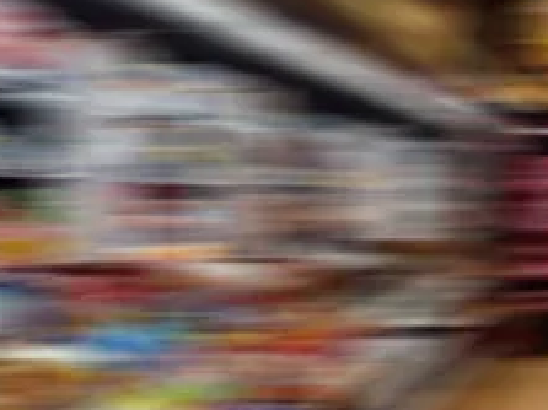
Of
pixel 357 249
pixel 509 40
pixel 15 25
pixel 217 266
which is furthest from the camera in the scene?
pixel 509 40

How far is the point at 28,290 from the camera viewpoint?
3038 millimetres

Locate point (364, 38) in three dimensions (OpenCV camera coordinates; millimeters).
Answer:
(275, -508, 5404)

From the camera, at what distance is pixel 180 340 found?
388 cm

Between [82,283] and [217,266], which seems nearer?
[82,283]

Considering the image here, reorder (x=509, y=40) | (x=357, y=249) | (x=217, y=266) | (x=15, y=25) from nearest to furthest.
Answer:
(x=15, y=25), (x=217, y=266), (x=357, y=249), (x=509, y=40)

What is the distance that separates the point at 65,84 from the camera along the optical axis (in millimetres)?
3220

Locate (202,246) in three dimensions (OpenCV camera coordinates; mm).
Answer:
(-164, 96, 4047)

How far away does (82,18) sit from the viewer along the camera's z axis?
3.40 metres

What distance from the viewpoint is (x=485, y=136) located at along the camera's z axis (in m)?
9.13

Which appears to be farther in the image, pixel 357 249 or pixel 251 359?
pixel 357 249

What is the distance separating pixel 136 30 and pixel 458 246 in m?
4.86

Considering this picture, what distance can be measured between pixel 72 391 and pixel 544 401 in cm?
513

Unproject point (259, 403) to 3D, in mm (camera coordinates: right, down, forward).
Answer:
(-37, 503, 4442)

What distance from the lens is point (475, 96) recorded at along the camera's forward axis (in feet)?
29.3

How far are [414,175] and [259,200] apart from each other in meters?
2.81

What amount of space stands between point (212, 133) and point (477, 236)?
4.86 metres

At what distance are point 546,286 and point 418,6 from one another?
2841 millimetres

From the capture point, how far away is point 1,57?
298 cm

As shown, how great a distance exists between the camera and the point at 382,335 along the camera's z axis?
6421mm

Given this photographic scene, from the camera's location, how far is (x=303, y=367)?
16.3 ft

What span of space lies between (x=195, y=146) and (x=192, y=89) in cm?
13

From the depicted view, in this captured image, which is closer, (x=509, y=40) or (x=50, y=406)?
(x=50, y=406)
